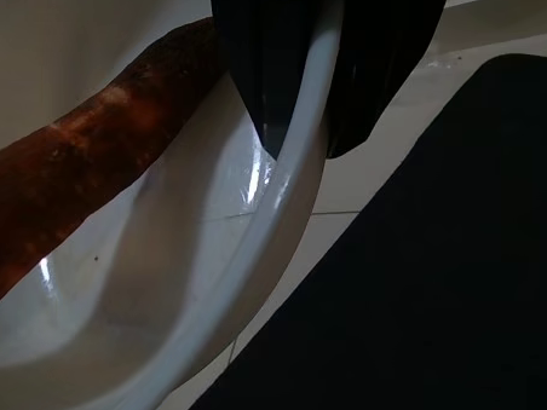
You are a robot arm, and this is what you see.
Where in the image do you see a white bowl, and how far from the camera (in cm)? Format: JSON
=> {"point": [63, 313], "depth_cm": 14.4}
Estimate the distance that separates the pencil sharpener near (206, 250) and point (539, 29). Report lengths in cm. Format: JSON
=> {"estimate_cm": null}
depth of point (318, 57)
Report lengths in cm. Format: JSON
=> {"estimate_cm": 6.8}
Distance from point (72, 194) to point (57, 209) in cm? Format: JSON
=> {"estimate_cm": 0.7}
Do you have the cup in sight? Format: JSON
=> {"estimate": false}
